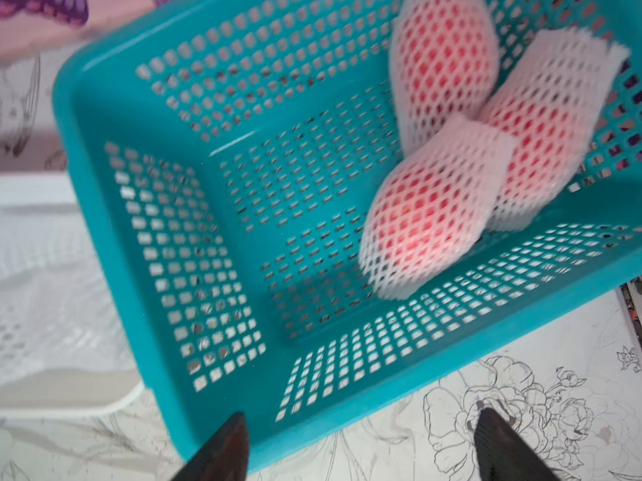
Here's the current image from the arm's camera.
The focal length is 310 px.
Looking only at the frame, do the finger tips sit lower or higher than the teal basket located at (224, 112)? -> Lower
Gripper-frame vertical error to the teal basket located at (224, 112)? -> Up: 7.0 cm
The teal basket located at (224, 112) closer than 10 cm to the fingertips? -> Nope
